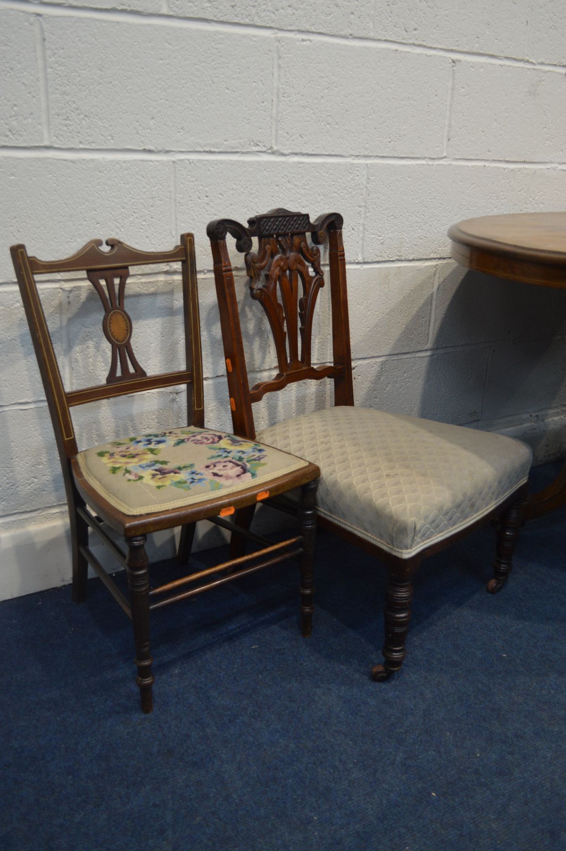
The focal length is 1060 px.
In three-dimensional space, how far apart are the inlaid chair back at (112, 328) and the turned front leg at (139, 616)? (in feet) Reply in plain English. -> Somewhere around 2.0 ft.
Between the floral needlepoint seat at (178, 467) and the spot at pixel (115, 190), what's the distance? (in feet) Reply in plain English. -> ~2.1 ft
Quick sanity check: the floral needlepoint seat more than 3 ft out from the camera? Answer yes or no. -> Yes
